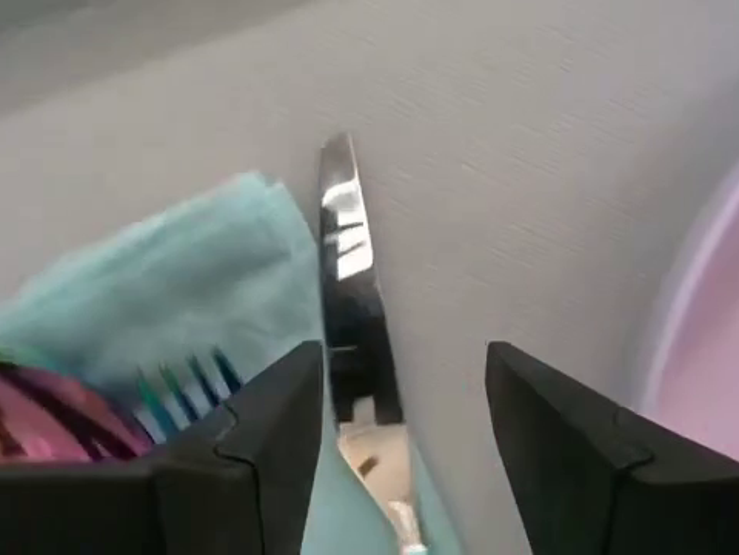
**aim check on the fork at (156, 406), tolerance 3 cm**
nope

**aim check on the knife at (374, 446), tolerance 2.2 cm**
nope

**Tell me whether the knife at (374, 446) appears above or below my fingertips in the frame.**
In the frame, the knife at (374, 446) is below the fingertips.

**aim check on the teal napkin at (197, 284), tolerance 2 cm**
nope

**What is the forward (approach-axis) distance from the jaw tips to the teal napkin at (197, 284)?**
2.5 cm forward.

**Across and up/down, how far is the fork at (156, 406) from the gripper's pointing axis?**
Move the gripper 6.6 cm left and 2.1 cm down.

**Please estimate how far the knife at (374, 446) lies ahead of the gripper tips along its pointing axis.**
The knife at (374, 446) is 2.2 cm ahead.

